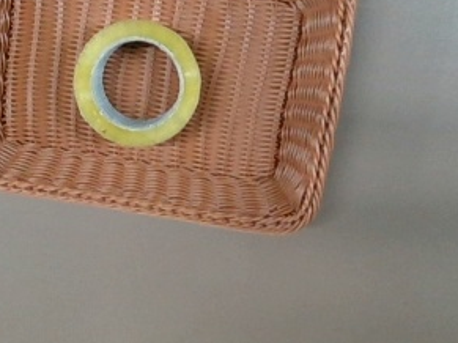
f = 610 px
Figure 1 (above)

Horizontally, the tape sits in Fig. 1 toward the left.
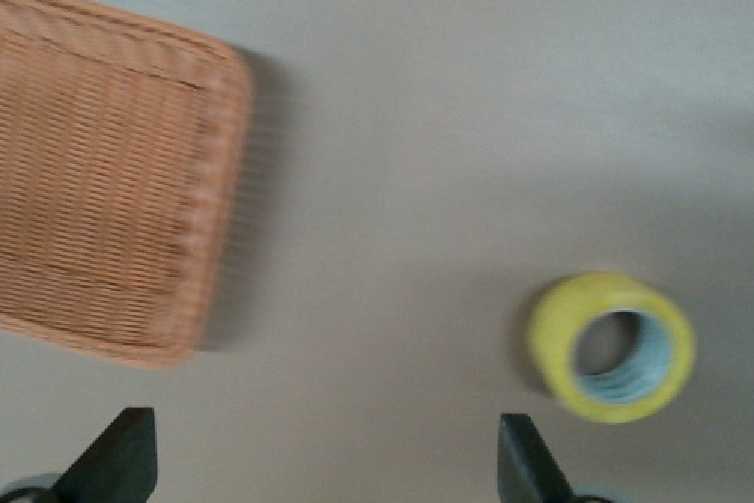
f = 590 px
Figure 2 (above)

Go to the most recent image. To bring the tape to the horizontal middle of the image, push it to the left.
